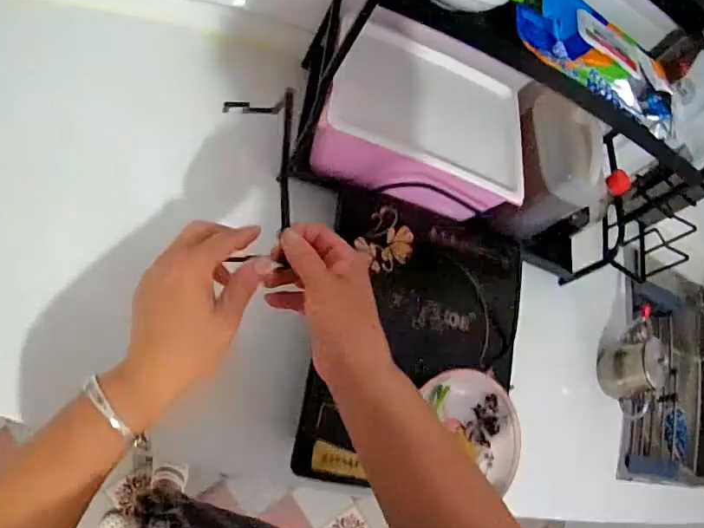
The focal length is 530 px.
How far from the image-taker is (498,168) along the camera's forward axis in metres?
0.69

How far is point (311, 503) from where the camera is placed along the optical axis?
1.38 meters

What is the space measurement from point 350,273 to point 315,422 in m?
0.23

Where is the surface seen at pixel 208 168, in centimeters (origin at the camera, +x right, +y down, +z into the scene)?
(-18.1, -12.6, 66.3)

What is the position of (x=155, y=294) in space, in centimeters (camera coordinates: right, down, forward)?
(-13.1, 2.0, 33.9)

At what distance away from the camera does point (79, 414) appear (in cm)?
29.2

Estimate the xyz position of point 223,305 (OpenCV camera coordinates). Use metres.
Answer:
(-0.087, 0.028, 0.352)

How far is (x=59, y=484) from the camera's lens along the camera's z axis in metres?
0.27

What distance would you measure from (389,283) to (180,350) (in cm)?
35.2

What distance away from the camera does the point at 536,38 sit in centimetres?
53.3

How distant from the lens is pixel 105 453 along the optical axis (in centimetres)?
29.1

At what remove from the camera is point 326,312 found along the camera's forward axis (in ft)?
1.24

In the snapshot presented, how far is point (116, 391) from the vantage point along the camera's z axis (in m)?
0.31

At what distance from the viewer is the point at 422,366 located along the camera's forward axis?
24.74 inches
